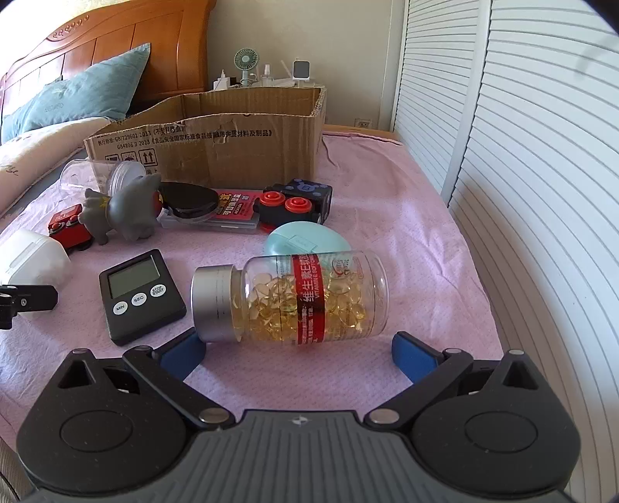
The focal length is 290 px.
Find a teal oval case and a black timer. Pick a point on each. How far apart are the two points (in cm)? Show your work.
Teal oval case: at (306, 242), depth: about 18.4 cm
Black timer: at (141, 296), depth: about 16.3 cm
Gap in the image plane: about 11.0 cm
Depth gap = 18.4 - 16.3 = 2.1 cm
Total distance = sqrt(gap in the image plane^2 + depth gap^2) = sqrt(11.0^2 + 2.1^2) = 11.2 cm
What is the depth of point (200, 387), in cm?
13.1
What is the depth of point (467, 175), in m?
0.514
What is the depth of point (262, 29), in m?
0.966
